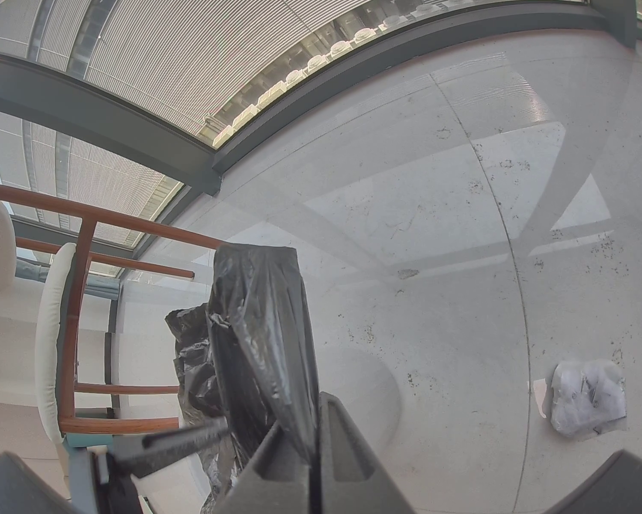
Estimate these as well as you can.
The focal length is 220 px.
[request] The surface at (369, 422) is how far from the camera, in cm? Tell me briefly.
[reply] Roughly 29.2 centimeters.
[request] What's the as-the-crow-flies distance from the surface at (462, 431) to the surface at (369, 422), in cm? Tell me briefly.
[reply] That's roughly 14.3 centimeters.
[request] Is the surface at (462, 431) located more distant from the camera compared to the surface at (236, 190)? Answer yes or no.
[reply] no
